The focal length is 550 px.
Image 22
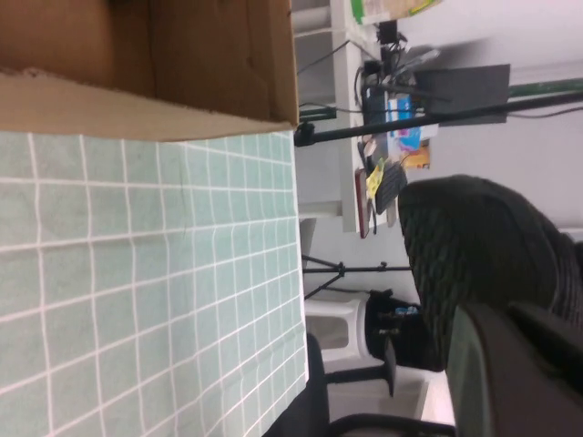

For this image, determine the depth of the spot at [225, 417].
55.3 cm
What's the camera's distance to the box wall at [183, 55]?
43.7 cm
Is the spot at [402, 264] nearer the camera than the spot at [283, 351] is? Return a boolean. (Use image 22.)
false
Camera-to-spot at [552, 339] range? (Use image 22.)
9.3 cm
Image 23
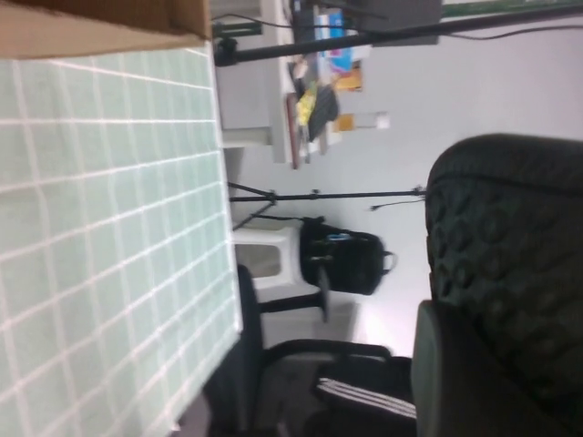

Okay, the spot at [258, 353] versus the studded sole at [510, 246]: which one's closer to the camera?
the studded sole at [510, 246]
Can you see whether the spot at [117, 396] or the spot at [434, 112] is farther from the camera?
the spot at [434, 112]
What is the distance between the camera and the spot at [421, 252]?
258.9 cm
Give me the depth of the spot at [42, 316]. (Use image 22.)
33.2 cm
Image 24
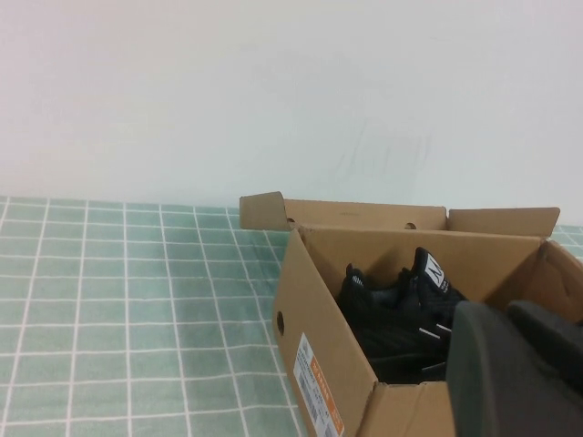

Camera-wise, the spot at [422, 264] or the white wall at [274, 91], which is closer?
the spot at [422, 264]
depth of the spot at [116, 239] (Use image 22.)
40.0 cm
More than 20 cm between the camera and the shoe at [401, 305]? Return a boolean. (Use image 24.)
true
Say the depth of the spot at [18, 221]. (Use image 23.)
33.1 cm
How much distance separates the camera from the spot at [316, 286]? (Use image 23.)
255.7 cm
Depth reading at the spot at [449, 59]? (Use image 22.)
195.5 cm
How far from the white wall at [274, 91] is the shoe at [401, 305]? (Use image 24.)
32.1 cm
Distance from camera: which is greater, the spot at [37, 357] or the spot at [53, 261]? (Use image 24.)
the spot at [53, 261]
